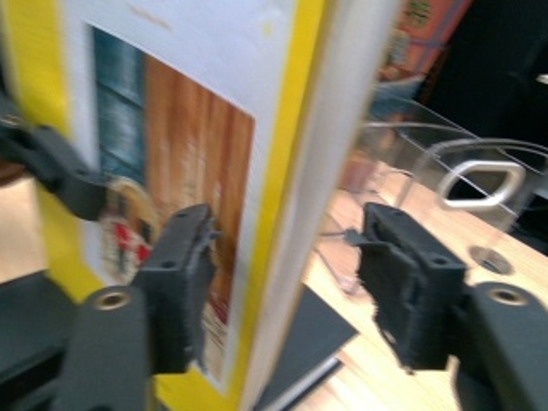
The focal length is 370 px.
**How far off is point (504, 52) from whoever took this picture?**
In this image, the depth of point (504, 52) is roughly 1546 mm.

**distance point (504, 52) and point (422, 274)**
Point (422, 274) lies at a distance from point (504, 52) of about 1842 mm.

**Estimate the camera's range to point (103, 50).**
Point (103, 50) is at a depth of 118 mm.

